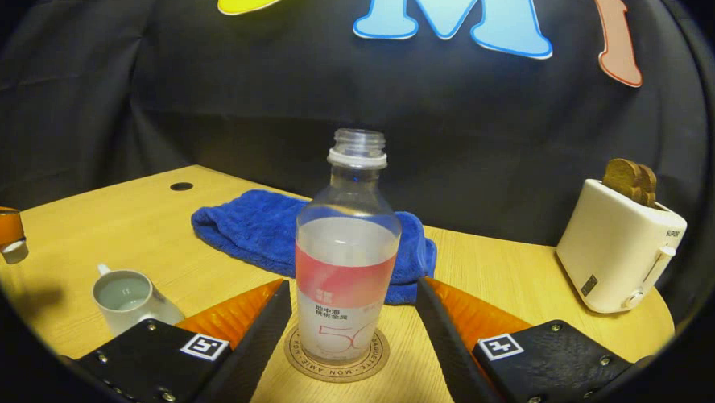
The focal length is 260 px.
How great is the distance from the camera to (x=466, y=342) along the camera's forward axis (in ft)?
0.273

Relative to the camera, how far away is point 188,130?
63.0 cm

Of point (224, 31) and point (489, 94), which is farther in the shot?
point (224, 31)

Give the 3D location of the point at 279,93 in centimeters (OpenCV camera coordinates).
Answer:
(-16.8, -25.9, 48.5)

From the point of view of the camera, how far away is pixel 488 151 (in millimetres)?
397

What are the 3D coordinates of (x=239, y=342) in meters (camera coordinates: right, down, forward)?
(-0.046, 0.065, 0.080)

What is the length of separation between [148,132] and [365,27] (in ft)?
2.960

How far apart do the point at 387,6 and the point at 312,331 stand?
1.785 ft

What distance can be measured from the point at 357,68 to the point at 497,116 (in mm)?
269

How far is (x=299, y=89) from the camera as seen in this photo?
0.466 metres

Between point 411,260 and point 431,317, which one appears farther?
point 411,260

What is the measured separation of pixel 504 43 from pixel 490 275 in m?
0.428

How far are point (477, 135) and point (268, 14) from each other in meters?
0.542

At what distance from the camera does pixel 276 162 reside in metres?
0.560

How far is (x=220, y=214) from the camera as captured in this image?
0.340 metres

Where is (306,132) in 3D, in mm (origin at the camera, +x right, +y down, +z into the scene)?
(-106, -159, 502)

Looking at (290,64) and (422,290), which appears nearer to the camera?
(422,290)

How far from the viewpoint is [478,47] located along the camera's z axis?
32.6 centimetres

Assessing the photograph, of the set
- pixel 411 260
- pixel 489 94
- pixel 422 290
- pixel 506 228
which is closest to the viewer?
pixel 422 290

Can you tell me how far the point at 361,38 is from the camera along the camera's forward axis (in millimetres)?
385

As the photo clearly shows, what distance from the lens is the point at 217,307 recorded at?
104 mm

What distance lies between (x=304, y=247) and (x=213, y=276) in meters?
0.221

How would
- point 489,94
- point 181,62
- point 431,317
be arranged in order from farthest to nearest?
point 181,62, point 489,94, point 431,317
